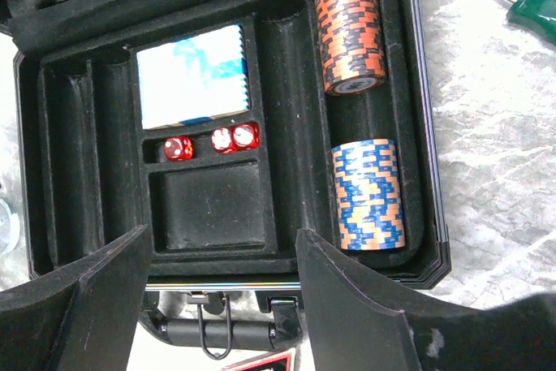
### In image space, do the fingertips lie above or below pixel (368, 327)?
above

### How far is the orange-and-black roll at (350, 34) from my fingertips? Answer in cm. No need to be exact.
15

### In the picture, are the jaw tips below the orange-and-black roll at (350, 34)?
yes

